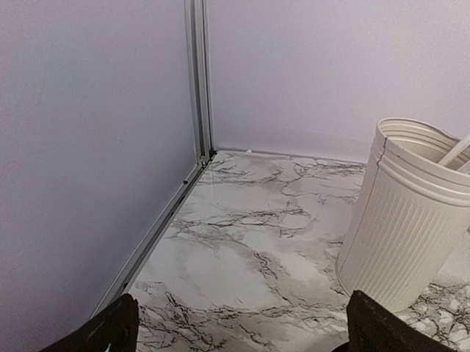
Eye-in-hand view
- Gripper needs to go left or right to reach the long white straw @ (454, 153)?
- Right.
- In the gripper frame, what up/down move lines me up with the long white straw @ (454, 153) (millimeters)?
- Up: 43 millimeters.
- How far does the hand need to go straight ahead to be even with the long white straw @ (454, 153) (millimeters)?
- 91 millimeters.
